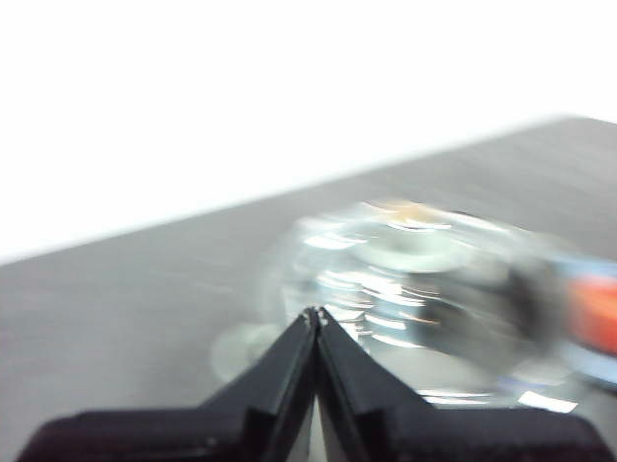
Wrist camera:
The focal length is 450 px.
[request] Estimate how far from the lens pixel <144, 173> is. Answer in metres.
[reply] Roughly 0.77 metres from the viewpoint.
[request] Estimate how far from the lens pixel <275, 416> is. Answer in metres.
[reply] Roughly 0.07 metres from the viewpoint.
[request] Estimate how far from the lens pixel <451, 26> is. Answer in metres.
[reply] Roughly 0.90 metres from the viewpoint.
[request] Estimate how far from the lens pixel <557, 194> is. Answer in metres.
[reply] Roughly 0.70 metres from the viewpoint.
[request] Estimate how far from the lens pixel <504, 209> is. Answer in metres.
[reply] Roughly 0.68 metres from the viewpoint.
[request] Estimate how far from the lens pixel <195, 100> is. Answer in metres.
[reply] Roughly 0.75 metres from the viewpoint.
